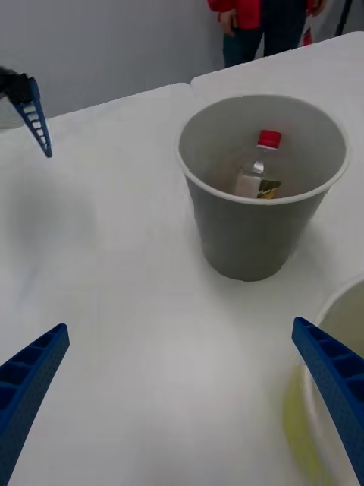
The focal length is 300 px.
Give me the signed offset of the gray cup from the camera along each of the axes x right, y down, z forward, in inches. [7.2, -5.0, 16.2]
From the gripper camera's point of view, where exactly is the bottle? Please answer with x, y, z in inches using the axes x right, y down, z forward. [4.2, -3.6, 16.4]
